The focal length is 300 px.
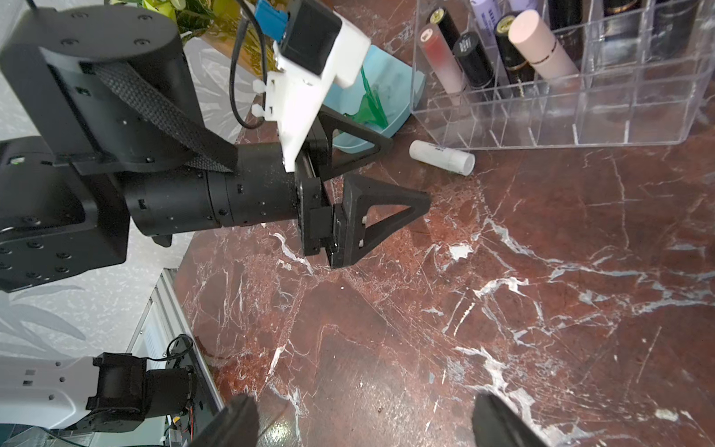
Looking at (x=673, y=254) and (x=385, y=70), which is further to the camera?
(x=385, y=70)

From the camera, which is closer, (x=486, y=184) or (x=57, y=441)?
(x=486, y=184)

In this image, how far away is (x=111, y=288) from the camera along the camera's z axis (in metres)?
0.659

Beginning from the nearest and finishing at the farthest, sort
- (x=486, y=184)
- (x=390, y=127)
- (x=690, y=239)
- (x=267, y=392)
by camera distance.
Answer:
(x=690, y=239), (x=486, y=184), (x=390, y=127), (x=267, y=392)

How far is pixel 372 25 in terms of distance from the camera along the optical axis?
448mm

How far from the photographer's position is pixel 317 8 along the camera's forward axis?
160mm

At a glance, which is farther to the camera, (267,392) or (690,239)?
(267,392)

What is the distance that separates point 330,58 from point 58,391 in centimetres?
45.9

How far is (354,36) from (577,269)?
0.692ft

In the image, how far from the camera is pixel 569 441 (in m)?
0.189

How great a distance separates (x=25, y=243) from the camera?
0.166 m

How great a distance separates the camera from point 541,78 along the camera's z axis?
0.230 metres

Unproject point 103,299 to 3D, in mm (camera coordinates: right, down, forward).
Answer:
(-552, 156, 656)

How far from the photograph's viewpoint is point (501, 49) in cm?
22.4

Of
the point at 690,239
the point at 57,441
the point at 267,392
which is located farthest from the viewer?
the point at 57,441

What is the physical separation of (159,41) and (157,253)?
665mm

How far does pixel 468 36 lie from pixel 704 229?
196 mm

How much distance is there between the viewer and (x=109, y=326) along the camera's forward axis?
678mm

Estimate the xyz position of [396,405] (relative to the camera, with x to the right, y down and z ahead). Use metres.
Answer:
(0.036, 0.156, 0.269)

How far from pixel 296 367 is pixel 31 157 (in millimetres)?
292

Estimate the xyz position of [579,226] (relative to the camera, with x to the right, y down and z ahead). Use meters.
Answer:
(0.166, 0.002, 0.219)

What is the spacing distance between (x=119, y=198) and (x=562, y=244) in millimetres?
310

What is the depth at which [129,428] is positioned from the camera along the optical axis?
1.341 feet
